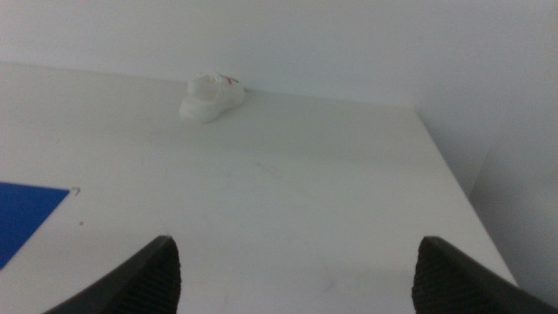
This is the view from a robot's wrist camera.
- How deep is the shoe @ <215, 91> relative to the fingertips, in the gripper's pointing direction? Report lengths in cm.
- 42.4 cm
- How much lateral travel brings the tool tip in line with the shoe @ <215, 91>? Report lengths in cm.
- 9.1 cm left
